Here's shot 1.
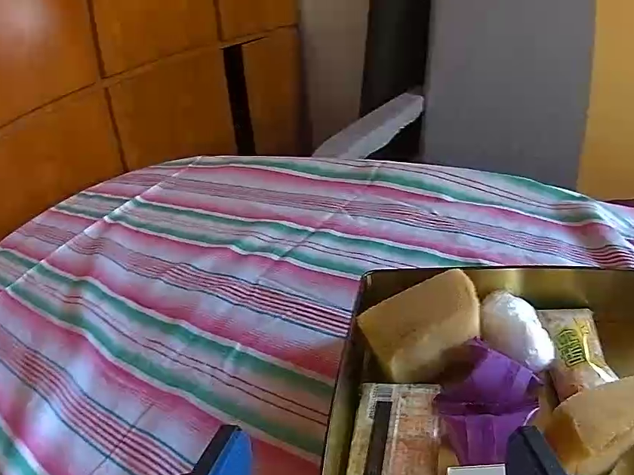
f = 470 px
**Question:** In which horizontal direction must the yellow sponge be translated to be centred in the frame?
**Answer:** left

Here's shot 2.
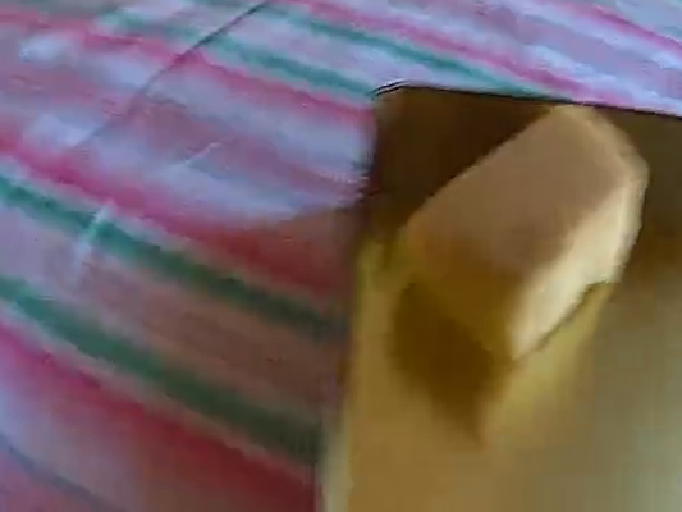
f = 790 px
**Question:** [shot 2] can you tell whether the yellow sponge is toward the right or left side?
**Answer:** right

